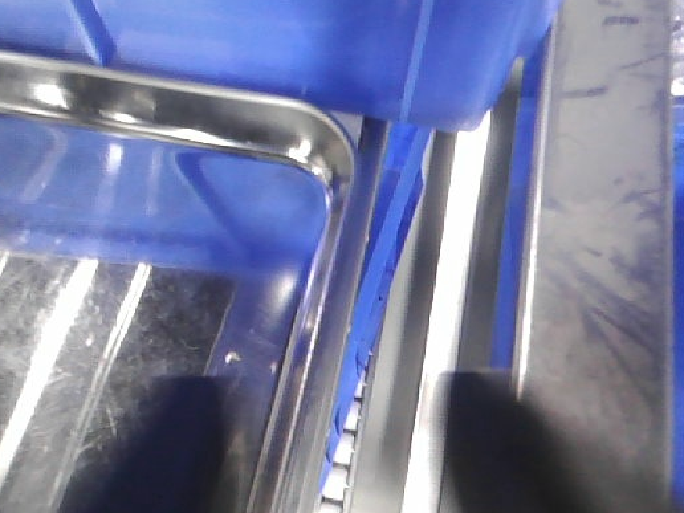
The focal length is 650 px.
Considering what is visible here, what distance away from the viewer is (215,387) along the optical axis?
111mm

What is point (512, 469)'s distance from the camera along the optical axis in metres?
0.091

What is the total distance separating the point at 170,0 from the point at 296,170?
69mm

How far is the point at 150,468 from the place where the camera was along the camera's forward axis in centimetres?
9.1

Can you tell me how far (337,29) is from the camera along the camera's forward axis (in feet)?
0.634

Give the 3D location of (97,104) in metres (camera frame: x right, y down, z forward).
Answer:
(-0.088, -0.055, 0.232)

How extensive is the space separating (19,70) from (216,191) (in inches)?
3.23

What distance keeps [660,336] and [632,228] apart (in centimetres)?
3.4

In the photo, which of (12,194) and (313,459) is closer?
(313,459)

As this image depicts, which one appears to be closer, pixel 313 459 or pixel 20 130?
pixel 313 459

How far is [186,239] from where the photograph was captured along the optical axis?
0.795 ft

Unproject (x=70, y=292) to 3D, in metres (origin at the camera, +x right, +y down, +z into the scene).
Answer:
(-0.097, 0.013, 0.233)

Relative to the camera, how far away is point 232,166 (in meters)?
0.236

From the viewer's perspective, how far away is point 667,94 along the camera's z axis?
0.223 meters

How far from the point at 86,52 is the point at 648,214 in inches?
7.49

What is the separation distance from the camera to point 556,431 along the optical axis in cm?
9.7

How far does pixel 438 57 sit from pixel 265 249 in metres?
0.093

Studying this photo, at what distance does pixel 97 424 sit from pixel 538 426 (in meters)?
0.173

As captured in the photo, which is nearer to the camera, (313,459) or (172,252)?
(313,459)

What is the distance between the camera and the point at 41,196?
0.244m

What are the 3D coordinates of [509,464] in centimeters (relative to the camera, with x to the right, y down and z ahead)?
(2.3, 2.9, 9.2)
